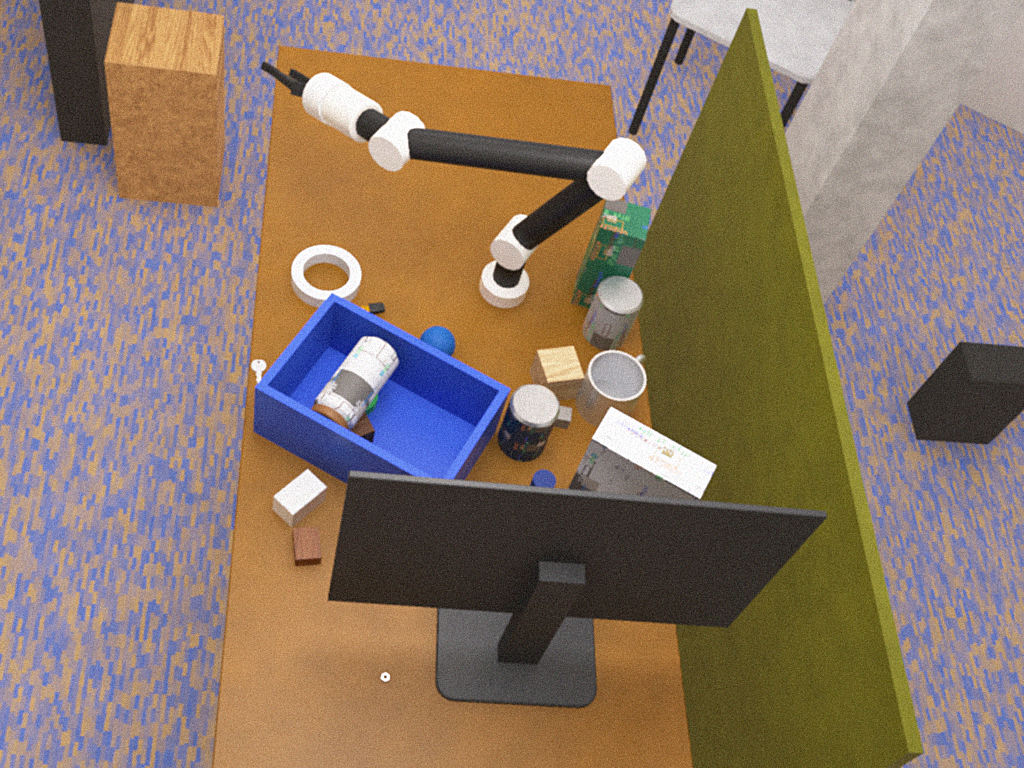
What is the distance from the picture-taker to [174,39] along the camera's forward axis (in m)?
2.813

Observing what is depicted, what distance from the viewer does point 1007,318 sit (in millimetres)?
3502

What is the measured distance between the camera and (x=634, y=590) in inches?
59.25

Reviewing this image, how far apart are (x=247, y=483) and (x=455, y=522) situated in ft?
1.596

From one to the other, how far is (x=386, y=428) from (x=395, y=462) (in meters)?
0.170

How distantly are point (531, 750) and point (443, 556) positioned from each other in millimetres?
343

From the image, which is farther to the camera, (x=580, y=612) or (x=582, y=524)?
(x=580, y=612)

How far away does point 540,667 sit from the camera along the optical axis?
1.642 metres

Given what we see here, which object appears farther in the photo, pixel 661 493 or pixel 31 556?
pixel 31 556

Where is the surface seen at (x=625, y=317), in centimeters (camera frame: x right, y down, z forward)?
(17.7, -10.4, 189.2)

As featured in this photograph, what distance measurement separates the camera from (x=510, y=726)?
1.600 meters

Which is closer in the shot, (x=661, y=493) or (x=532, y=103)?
(x=661, y=493)

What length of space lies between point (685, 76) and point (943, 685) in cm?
199.0

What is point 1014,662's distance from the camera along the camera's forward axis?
2885 mm

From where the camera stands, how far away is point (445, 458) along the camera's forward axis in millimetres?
1799

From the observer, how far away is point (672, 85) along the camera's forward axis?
12.370 feet

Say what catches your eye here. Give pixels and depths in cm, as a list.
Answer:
- mug (613, 382): 193.1 cm
- block (306, 546): 165.9 cm

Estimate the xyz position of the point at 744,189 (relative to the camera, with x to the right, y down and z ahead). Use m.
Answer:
(0.410, -0.343, 2.137)
